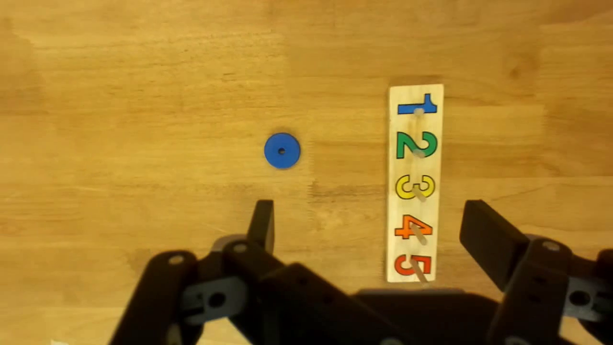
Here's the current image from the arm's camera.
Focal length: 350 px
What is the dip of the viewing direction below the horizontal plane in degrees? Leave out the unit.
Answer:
78
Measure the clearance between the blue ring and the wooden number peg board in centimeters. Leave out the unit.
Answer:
9.4
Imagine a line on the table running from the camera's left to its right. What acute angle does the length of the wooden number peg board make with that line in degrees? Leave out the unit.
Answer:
88
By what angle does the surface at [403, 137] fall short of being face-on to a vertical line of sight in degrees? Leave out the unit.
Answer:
4
